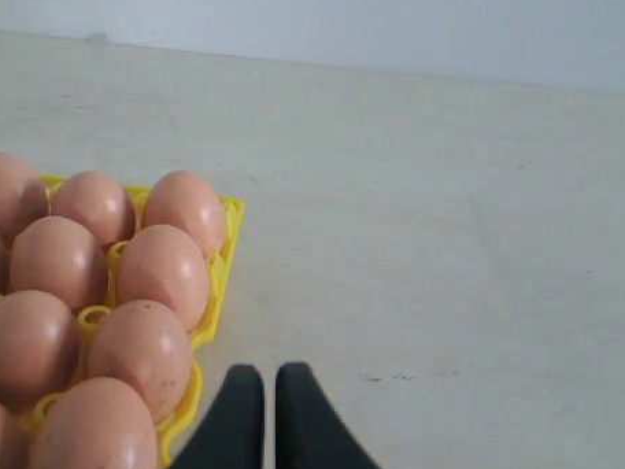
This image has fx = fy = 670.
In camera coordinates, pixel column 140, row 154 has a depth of 49 cm.
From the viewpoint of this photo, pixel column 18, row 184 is 35 cm away.
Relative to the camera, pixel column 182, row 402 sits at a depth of 28 cm.
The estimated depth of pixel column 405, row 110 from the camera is 60 cm.
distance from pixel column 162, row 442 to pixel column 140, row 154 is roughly 27 cm
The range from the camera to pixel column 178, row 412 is 28 cm.
